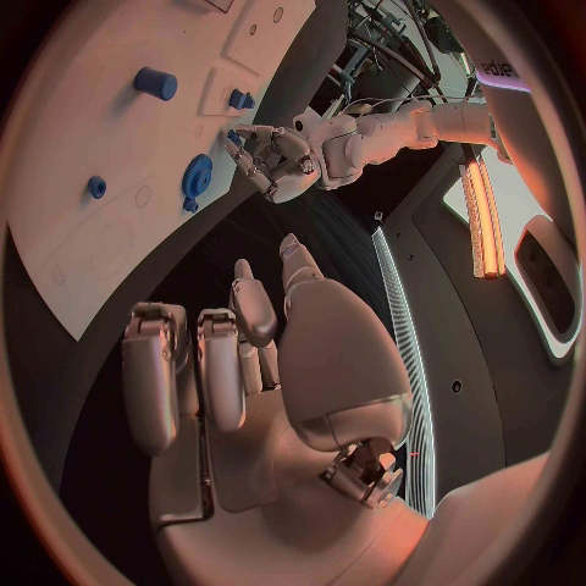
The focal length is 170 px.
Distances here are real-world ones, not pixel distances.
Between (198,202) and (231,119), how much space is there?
138mm

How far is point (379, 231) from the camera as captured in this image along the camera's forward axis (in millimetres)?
2748

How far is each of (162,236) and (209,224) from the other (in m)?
0.180

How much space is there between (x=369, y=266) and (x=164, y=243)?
2190mm

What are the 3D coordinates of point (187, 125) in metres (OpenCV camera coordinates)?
(-0.123, -0.163, 0.137)

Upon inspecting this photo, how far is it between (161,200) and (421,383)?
1854 mm

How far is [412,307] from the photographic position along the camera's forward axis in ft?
5.323

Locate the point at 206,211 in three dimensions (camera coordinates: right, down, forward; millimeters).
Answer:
(-188, -149, 334)

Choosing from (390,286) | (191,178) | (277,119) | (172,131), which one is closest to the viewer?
(172,131)

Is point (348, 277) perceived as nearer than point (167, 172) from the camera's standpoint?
No

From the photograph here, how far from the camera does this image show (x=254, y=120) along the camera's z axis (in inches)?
10.62

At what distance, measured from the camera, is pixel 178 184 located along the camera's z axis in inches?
7.52

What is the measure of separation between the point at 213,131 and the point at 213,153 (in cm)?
3.9

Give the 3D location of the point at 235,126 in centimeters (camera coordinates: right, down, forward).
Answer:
(-9.7, -24.1, 23.0)

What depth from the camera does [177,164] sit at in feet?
0.540

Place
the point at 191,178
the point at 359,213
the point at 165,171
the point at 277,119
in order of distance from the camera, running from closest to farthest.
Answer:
1. the point at 165,171
2. the point at 191,178
3. the point at 277,119
4. the point at 359,213

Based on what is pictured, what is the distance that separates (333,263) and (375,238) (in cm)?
196.7

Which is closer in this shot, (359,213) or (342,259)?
(342,259)

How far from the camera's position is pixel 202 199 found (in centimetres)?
28.1

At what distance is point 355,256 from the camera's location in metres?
1.796

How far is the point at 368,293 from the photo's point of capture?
1.600 meters

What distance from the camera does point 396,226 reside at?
2.397 meters

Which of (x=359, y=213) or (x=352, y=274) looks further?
(x=359, y=213)
